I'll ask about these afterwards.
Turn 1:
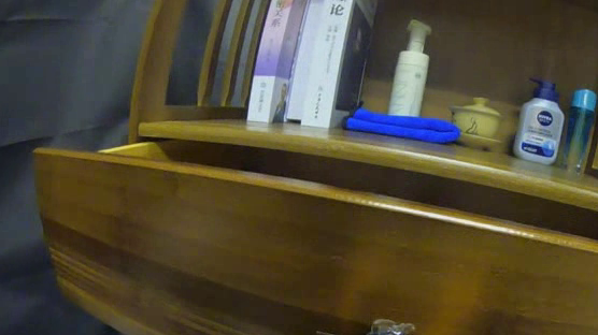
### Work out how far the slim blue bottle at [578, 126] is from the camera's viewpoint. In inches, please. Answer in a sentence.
The camera sees the slim blue bottle at [578, 126] at a depth of 15.0 inches.

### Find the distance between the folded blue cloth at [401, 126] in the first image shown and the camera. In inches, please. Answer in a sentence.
Along the camera's viewing axis, the folded blue cloth at [401, 126] in the first image shown is 15.8 inches out.

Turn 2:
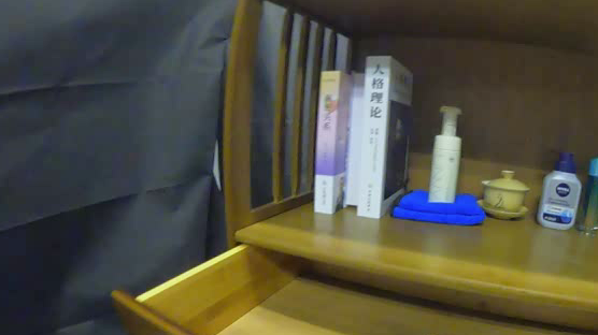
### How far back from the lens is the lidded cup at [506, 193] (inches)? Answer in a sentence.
The lidded cup at [506, 193] has a depth from the camera of 18.8 inches.

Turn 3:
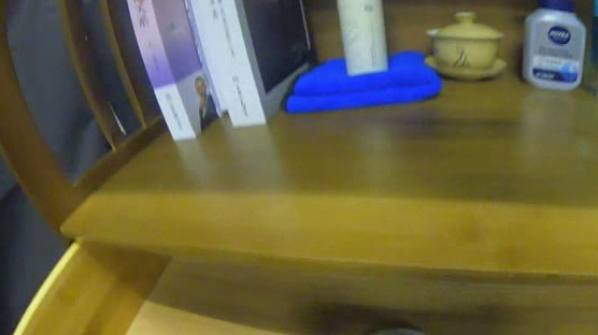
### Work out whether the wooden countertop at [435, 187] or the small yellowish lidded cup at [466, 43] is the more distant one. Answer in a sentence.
Of the wooden countertop at [435, 187] and the small yellowish lidded cup at [466, 43], the one with the larger depth is the small yellowish lidded cup.

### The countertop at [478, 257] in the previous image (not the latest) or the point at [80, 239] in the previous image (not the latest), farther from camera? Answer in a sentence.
For the countertop at [478, 257] in the previous image (not the latest) versus the point at [80, 239] in the previous image (not the latest), the deeper object is the point at [80, 239] in the previous image (not the latest).

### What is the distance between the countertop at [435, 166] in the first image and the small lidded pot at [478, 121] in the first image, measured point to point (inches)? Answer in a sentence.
Between the countertop at [435, 166] in the first image and the small lidded pot at [478, 121] in the first image, the distance is 10.6 inches.

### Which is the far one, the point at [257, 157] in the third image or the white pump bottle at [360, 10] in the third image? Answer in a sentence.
Comparing how far the point at [257, 157] in the third image and the white pump bottle at [360, 10] in the third image are from the camera, the farther is the white pump bottle at [360, 10] in the third image.

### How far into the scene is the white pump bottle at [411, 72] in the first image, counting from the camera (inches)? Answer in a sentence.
The distance from the camera to the white pump bottle at [411, 72] in the first image comes out to 17.7 inches.

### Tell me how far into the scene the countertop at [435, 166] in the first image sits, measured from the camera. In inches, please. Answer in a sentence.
The countertop at [435, 166] in the first image appears at a camera distance of 8.6 inches.

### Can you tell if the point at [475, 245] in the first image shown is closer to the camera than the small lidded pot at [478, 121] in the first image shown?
Yes

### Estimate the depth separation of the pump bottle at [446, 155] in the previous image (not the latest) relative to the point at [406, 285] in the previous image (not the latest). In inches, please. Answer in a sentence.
With the point at [406, 285] in the previous image (not the latest) set to zero depth, the pump bottle at [446, 155] in the previous image (not the latest) sits at 3.3 inches.

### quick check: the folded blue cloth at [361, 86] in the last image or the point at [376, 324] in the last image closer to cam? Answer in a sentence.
Checking the folded blue cloth at [361, 86] in the last image against the point at [376, 324] in the last image, the one with less depth is the point at [376, 324] in the last image.

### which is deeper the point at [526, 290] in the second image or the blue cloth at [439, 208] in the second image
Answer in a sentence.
Comparing the blue cloth at [439, 208] in the second image and the point at [526, 290] in the second image, the more distant object is the blue cloth at [439, 208] in the second image.

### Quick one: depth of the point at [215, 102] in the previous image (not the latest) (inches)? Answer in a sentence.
The distance from the camera to the point at [215, 102] in the previous image (not the latest) is 41.8 inches.

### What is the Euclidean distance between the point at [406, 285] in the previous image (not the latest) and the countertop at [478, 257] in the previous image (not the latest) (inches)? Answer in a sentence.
In the real scene, the point at [406, 285] in the previous image (not the latest) and the countertop at [478, 257] in the previous image (not the latest) are separated by 5.4 inches, point to point.

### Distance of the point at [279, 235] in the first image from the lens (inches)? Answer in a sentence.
The z-distance from the camera to the point at [279, 235] in the first image is 5.8 inches.

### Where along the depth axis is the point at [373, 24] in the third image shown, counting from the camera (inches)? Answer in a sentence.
The distance from the camera to the point at [373, 24] in the third image shown is 12.5 inches.

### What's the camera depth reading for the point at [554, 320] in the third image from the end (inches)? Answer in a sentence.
From where the picture was taken, the point at [554, 320] in the third image from the end is about 4.1 inches away.

